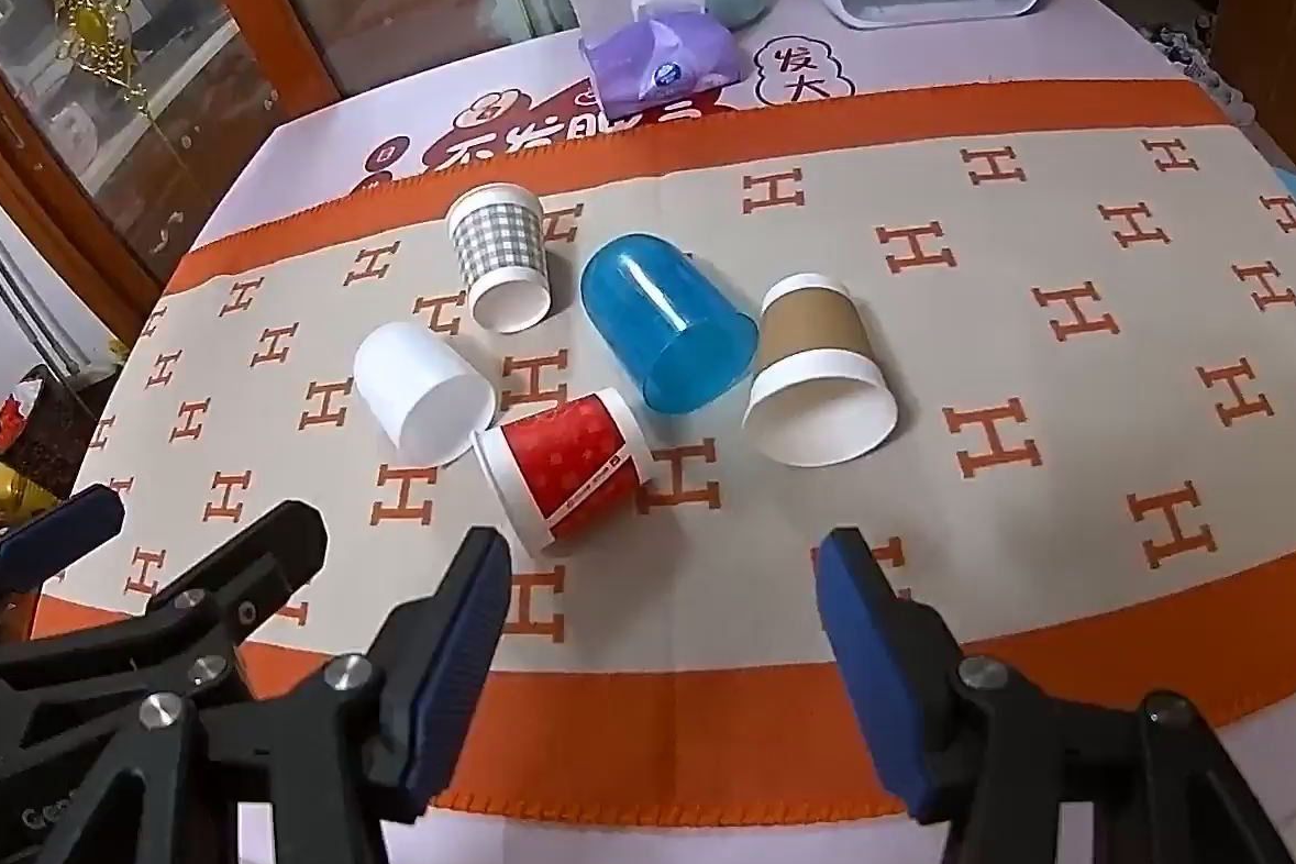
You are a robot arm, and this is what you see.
To reach the white cup at (419, 389), does the blue plastic cup at (669, 325) need to go left or right, judging by the image?
left
Is the brown paper cup at (822, 405) less than 5 inches wide from edge to edge?
yep
What 3D move in camera directions (left/right, up/down, forward/back) takes the brown paper cup at (822, 405) to the position of the white cup at (419, 389)? I need it in inches. No need to be exact. Positive means left and up and forward.
(9, 0, 0)
Do you think the blue plastic cup at (669, 325) is narrow enough for the gripper fingers if they open to 2 inches?
nope
